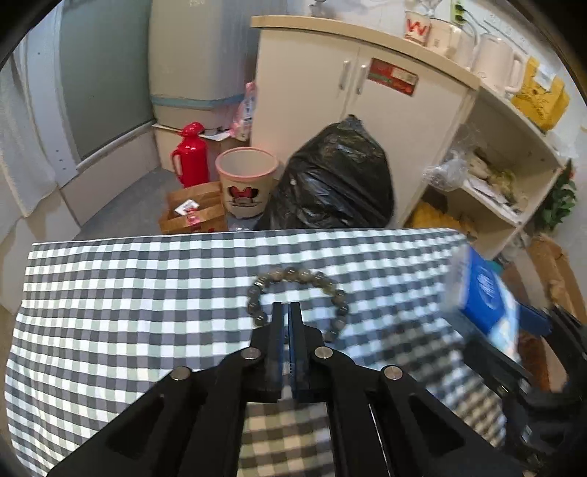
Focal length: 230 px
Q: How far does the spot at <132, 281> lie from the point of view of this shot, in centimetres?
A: 16.0
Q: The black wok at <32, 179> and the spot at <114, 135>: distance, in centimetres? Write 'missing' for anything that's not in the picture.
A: missing
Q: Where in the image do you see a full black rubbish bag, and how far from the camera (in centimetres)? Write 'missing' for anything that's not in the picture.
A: <333, 183>, 64.9 cm
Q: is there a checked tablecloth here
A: yep
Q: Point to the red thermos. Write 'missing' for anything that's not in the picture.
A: <189, 153>
